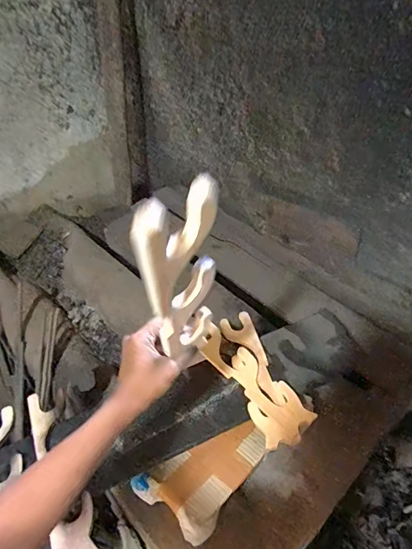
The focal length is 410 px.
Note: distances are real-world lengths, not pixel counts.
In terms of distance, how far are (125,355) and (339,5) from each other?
970 millimetres

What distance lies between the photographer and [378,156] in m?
1.106

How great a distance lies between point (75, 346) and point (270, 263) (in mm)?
680

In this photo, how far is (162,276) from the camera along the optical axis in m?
0.340

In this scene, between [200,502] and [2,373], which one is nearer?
[200,502]

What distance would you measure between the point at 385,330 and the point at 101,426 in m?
1.060

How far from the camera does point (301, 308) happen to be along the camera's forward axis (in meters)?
1.309

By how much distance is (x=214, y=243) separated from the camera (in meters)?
1.461

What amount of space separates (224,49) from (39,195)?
0.864m

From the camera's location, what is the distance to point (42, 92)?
1432 mm

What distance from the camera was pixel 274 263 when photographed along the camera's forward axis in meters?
1.370

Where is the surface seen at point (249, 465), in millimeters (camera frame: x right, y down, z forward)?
(83, 366, 751)

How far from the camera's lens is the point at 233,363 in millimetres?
820

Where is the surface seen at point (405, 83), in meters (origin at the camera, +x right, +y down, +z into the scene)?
(0.464, -0.439, 0.987)

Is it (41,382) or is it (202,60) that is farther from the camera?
(202,60)

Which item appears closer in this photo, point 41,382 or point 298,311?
point 41,382

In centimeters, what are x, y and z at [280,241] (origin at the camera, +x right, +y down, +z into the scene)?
(24.6, -10.6, 136.1)

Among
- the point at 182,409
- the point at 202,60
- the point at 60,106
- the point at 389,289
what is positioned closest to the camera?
the point at 182,409

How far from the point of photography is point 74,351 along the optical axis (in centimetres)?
109.4

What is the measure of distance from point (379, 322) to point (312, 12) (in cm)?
85.3

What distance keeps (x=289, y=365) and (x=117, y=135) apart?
113.4cm

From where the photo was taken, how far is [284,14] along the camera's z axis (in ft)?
3.582

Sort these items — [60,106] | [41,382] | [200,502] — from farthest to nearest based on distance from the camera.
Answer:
[60,106]
[41,382]
[200,502]
